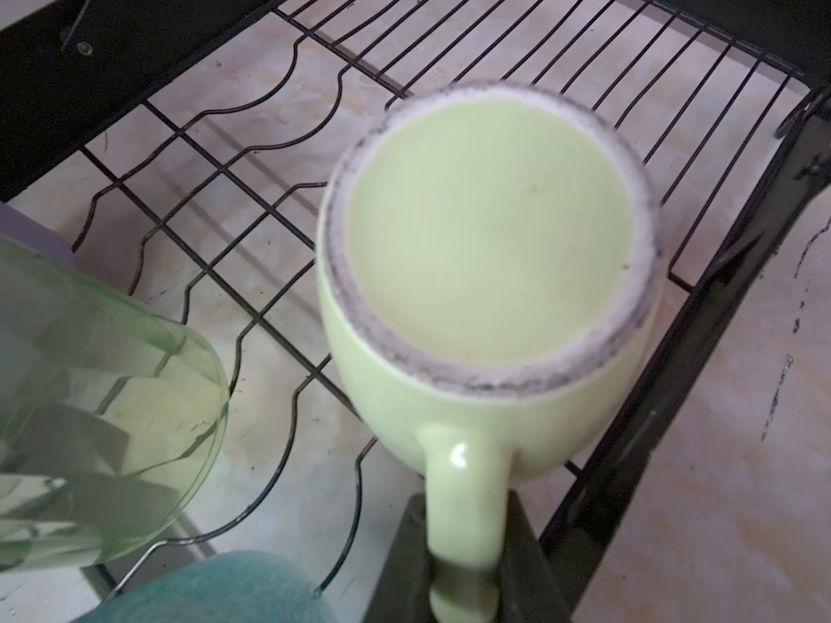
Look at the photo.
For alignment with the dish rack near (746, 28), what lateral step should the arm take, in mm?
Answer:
Estimate: 160 mm to the right.
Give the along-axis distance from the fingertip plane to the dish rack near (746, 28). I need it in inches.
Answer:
7.9 in in the pointing direction.
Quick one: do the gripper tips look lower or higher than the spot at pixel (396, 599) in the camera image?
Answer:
In the camera image, the gripper tips appear higher than the spot at pixel (396, 599).
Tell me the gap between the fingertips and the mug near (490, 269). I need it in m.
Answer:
Approximately 0.060 m.
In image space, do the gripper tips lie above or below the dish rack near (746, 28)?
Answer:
In the picture, the gripper tips are below the dish rack near (746, 28).
